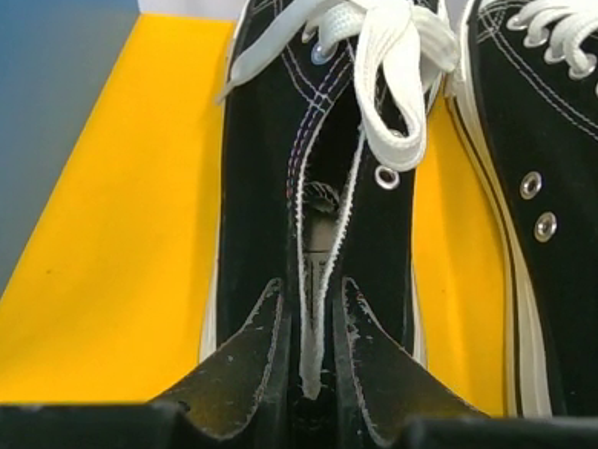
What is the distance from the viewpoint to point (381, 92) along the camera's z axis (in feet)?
0.492

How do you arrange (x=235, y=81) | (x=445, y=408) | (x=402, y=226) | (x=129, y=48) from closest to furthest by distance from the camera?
(x=445, y=408) → (x=402, y=226) → (x=235, y=81) → (x=129, y=48)

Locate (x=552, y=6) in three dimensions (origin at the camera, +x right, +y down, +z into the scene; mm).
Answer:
(96, -83, 220)

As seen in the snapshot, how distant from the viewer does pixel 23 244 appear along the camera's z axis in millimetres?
208

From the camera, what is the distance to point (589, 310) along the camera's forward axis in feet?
0.503

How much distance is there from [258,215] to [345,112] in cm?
3.5

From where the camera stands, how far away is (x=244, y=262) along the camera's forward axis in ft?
0.506

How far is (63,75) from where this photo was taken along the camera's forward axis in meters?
0.223

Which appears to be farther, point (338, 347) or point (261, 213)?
point (261, 213)

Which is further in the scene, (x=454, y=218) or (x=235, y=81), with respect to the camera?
(x=454, y=218)

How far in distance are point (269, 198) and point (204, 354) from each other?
0.058m

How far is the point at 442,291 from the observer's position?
205mm

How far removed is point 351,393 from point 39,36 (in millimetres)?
174

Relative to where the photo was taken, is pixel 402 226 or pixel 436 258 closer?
pixel 402 226

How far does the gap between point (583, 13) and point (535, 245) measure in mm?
86

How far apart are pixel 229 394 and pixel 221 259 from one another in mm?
86

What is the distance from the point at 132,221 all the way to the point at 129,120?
0.054 m

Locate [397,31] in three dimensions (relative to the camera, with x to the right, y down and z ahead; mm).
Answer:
(26, -50, 153)

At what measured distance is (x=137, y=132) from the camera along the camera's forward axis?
0.247 m

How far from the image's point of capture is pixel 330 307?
120 mm

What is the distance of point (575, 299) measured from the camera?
0.519 feet

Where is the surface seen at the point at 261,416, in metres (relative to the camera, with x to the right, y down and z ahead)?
(-0.004, 0.022, 0.070)

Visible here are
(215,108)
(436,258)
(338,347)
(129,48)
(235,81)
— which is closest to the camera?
(338,347)
